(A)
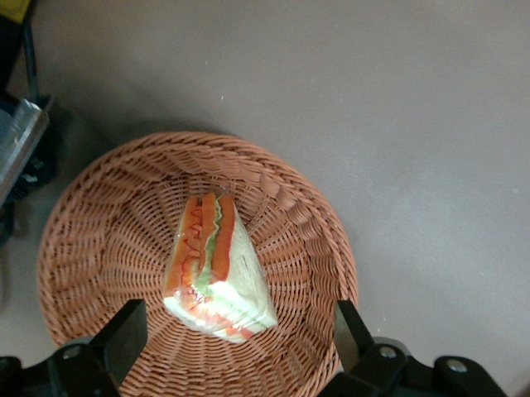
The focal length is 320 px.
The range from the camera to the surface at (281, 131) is 31 cm.
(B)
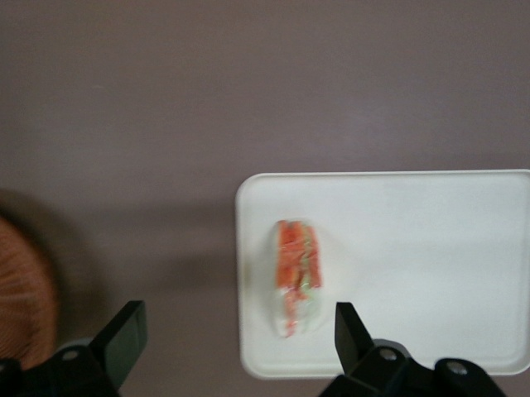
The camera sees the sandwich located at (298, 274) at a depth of 36 cm.
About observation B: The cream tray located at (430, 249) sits 40 cm from the camera.
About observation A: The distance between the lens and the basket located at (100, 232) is 32 cm.
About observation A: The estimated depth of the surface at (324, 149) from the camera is 31 cm.
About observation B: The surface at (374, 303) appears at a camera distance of 41 cm.
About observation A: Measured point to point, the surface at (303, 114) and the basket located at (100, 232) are 23 cm apart.
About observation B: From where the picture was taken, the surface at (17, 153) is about 40 cm away.
